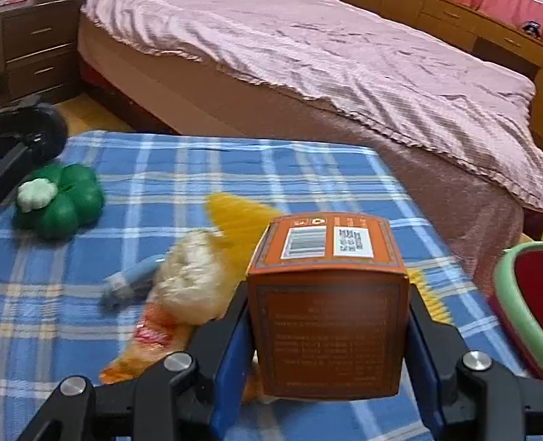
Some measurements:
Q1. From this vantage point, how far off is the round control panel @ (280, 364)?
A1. not in view

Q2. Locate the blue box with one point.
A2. not in this picture

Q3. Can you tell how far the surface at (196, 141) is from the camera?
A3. about 17.9 in

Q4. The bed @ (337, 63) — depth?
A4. about 38.8 in

